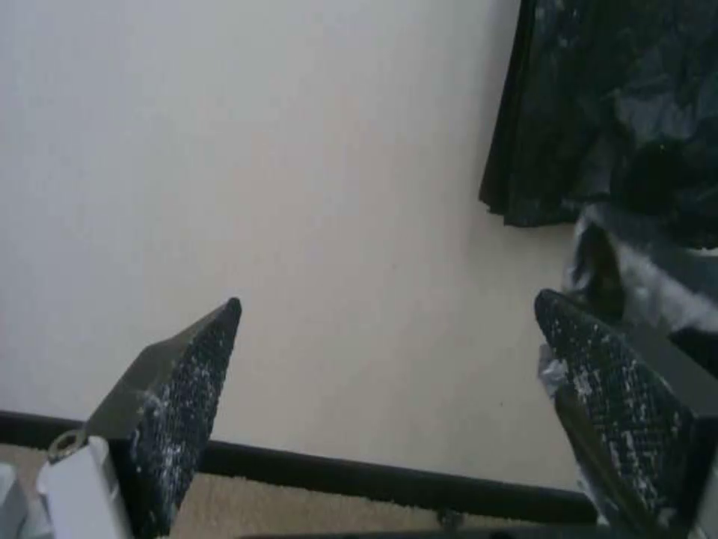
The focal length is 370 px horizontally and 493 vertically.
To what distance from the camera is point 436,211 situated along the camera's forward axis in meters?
0.507

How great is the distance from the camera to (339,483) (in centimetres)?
66.5

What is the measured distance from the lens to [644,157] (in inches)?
16.52

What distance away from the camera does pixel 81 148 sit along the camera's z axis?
0.516 m

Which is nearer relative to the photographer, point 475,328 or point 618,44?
point 618,44

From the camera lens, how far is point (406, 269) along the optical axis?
0.537 m

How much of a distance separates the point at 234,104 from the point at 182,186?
0.122 meters

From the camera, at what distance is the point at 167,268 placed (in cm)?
56.5

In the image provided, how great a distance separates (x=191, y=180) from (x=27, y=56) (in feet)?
0.777

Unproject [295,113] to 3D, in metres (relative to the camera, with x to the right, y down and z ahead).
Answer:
(-0.081, -0.159, 0.480)

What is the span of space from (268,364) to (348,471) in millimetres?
207

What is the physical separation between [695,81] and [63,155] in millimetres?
800

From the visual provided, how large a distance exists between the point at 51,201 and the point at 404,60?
0.540 metres

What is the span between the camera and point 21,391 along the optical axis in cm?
67.4

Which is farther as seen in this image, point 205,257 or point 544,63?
point 205,257

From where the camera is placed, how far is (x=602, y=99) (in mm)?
417

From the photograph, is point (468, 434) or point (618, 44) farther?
point (468, 434)

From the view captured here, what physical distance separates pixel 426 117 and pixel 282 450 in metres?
0.484

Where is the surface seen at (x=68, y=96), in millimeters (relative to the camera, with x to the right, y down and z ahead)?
(-395, -182, 494)

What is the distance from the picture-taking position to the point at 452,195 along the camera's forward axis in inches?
19.64

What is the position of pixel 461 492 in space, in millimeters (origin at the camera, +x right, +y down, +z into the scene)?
(184, 288, 644)
